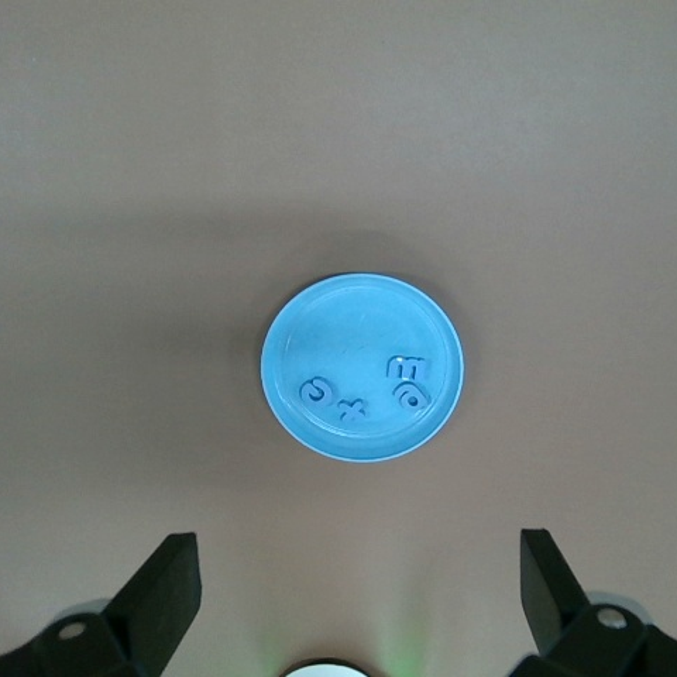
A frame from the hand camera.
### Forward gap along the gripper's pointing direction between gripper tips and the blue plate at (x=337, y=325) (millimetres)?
382 millimetres

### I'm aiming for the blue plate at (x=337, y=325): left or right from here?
Left

